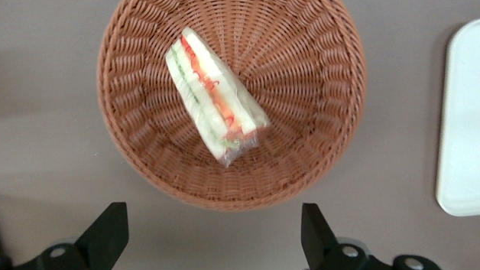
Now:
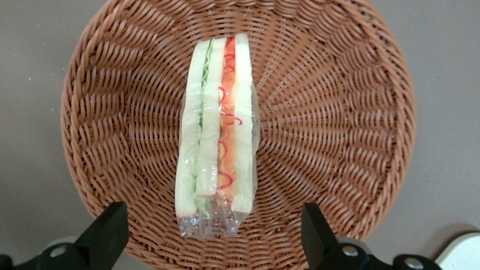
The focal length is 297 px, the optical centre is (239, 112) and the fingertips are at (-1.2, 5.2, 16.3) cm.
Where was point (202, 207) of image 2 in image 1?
[227, 144]
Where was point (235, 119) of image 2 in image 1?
[214, 83]
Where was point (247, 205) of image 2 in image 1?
[251, 125]
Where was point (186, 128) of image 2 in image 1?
[190, 109]
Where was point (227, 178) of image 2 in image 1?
[230, 118]
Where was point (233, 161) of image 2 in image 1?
[227, 107]
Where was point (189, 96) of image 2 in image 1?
[181, 90]
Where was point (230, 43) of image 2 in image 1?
[183, 40]
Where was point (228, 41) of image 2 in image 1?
[181, 39]
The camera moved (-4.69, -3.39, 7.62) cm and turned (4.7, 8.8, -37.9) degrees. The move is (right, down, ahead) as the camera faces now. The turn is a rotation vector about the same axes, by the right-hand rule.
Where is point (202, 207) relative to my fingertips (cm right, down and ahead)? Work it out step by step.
In image 1: (227, 144)
Lens distortion: small
Corrected for the turn = (227, 144) rotated by (-4.7, -8.8, 37.9) degrees = (158, 139)
Shift in y = 139 - 207 = -68 px
Pixels from centre = 139 - 112 = 27 px
Depth = (focal length · move down - pixels from centre · move ahead) / shift = (297 · (-3.39) - 27 · 7.62) / (-68) = (-1006.83 - 205.74) / (-68) = -1212.57 / (-68) = 17.8 cm
Right of the camera = (x - centre x) · depth / focal length = (202 - 239) · 17.8 / 297 = -2.2 cm
Down from the camera = (y - centre y) · depth / focal length = (207 - 112) · 17.8 / 297 = 5.7 cm
From the fingertips = (right, down, depth) - fingertips = (-2.2, 5.7, 17.8) - (-1.2, 5.2, 16.3) = (-1.0, 0.5, 1.5) cm
Between the fingers? maybe
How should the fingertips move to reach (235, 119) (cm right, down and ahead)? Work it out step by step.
In image 1: (214, 83)
Lens distortion: small
Corrected for the turn = (214, 83) rotated by (-4.7, -8.8, 37.9) degrees = (187, 81)
Shift in x = 187 - 235 = -48 px
Pixels from centre = 187 - 239 = -52 px
Depth = (focal length · move right - pixels from centre · move ahead) / shift = (297 · (-4.69) - (-52) · 7.62) / (-48) = (-1392.93 - (-396.24)) / (-48) = -996.69 / (-48) = 20.8 cm
Right of the camera = (x - centre x) · depth / focal length = (235 - 239) · 20.8 / 297 = -0.3 cm
Down from the camera = (y - centre y) · depth / focal length = (119 - 112) · 20.8 / 297 = 0.5 cm
From the fingertips = (right, down, depth) - fingertips = (-0.3, 0.5, 20.8) - (-1.2, 5.2, 16.3) = (0.9, -4.7, 4.5) cm
Between the fingers? no
